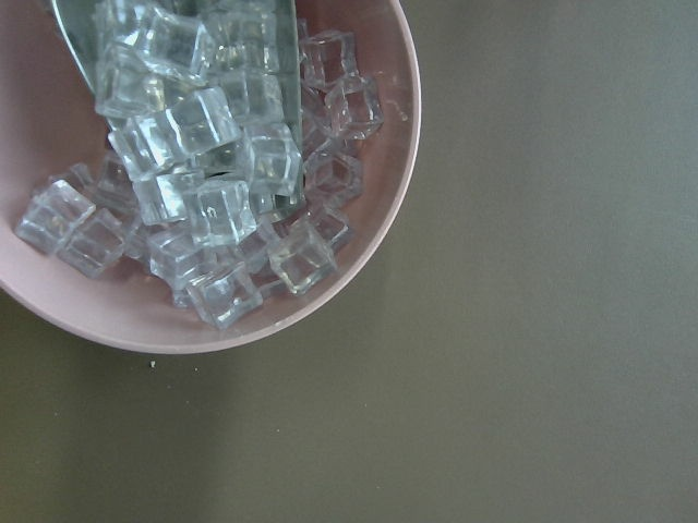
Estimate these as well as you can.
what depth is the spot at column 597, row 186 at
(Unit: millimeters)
304 mm

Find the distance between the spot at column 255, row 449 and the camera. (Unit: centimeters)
30.3 cm

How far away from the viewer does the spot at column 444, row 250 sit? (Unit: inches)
11.9 in

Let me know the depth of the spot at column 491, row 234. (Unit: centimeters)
30.3 cm

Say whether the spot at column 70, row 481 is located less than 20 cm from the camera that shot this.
no

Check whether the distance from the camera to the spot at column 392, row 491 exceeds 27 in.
no

